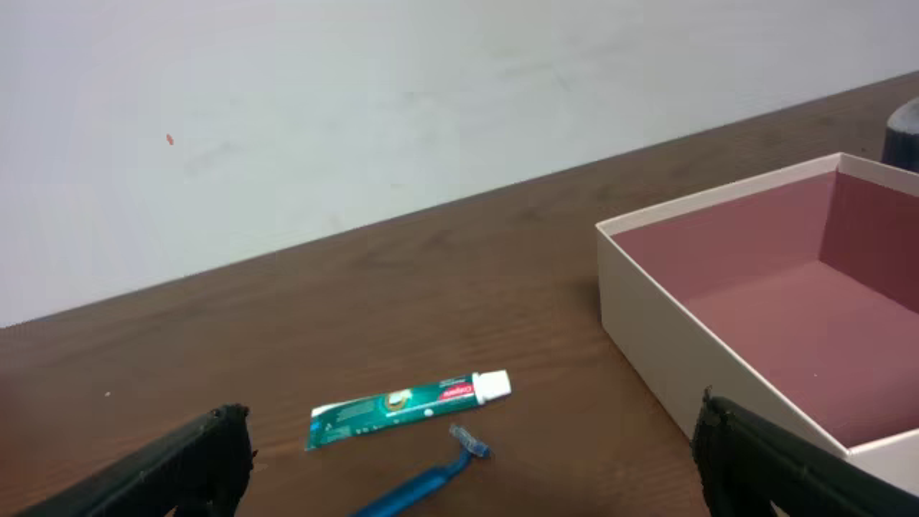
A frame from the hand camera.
**Checking alignment with the toothpaste near (x=349, y=418): does the arm go left or right?**
left

**Would a 0.09 m advance of the TCP along its approach vector fall short of the toothpaste near (x=349, y=418)?**
yes

